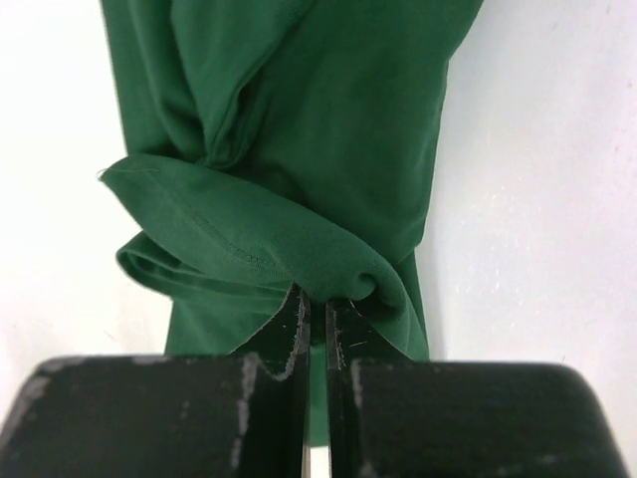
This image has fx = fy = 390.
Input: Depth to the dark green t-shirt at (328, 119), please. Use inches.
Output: ~6.9 in
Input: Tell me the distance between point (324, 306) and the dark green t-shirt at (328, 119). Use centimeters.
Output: ~9.7 cm
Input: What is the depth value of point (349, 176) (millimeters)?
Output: ~177 mm
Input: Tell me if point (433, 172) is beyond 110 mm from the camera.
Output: Yep
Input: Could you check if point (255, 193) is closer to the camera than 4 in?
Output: Nope
